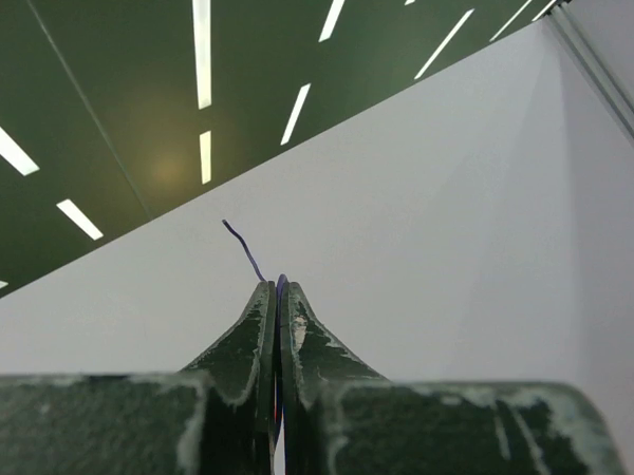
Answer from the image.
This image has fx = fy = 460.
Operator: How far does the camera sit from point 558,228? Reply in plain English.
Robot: Roughly 80.1 cm from the viewpoint.
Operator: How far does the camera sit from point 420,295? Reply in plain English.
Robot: Roughly 72.5 cm from the viewpoint.
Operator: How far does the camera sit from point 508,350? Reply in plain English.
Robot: Roughly 73.7 cm from the viewpoint.
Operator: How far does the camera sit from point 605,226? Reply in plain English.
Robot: Roughly 82.0 cm from the viewpoint.
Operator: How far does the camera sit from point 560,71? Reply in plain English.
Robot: Roughly 87.1 cm from the viewpoint.
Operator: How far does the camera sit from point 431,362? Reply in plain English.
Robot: Roughly 70.8 cm from the viewpoint.
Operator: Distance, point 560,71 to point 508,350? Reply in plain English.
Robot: 52.8 cm
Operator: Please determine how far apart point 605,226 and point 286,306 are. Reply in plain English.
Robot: Just about 86.5 cm.
